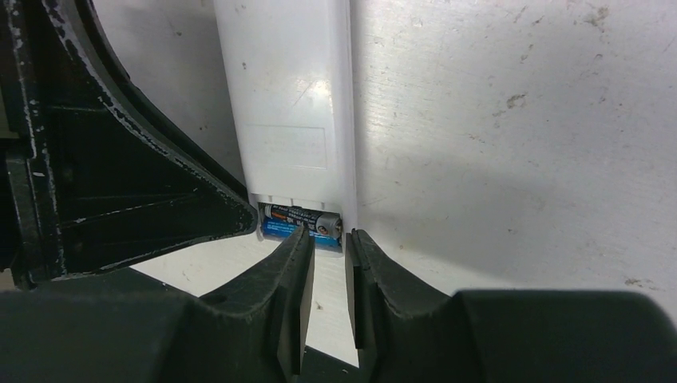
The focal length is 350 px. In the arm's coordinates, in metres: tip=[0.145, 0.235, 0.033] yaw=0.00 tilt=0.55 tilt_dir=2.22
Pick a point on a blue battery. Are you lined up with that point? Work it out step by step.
Blue battery: at (275, 227)
Spot straight below the gripper: (336, 223)
Offset right in the image ~ -0.033 m
Offset up in the image ~ -0.012 m
Image right, in the arm's axes = (cos(yaw), sin(yaw)) = (cos(0.00), sin(0.00)) = (1.000, 0.000)
Image up, in the arm's axes = (-sin(yaw), cos(yaw)) = (0.000, 1.000)
Move = offset right * image right + offset up * image up = -0.033 * (1.000, 0.000) + (-0.012) * (0.000, 1.000) = (-0.033, -0.012) m
Target = tip + move = (0.145, 0.235) + (-0.033, -0.012) = (0.112, 0.223) m
Length of the move = sqrt((-0.033)**2 + (-0.012)**2) = 0.035 m
Lined up (within 0.02 m)? 0.035 >= 0.02, so no
